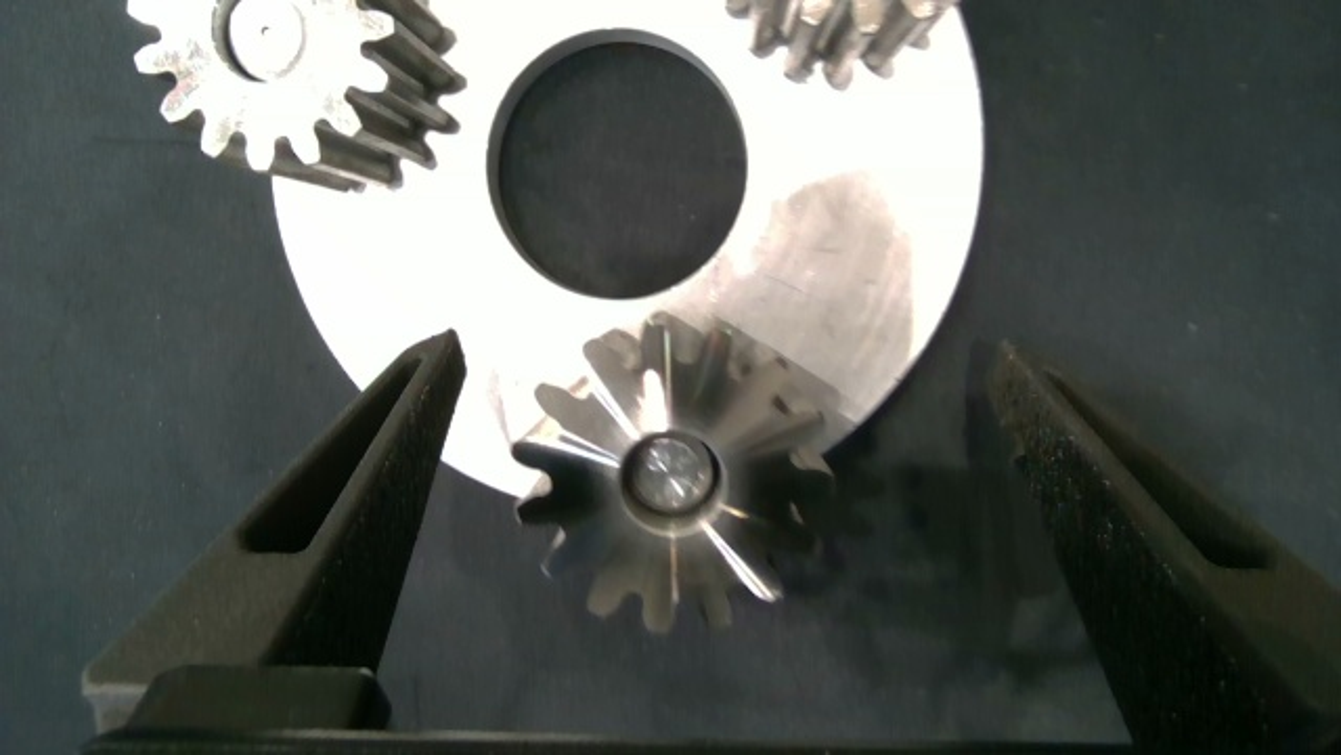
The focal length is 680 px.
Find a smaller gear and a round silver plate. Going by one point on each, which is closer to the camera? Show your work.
Smaller gear: pixel (686, 489), depth ~ 10.6 cm
Round silver plate: pixel (830, 273), depth ~ 13.2 cm
Comparison: 10.6 < 13.2
Closer: smaller gear
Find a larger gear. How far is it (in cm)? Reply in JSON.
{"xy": [315, 76], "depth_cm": 10.8}
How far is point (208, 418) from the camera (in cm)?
14.8
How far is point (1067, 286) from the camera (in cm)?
13.7
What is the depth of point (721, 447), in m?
0.105
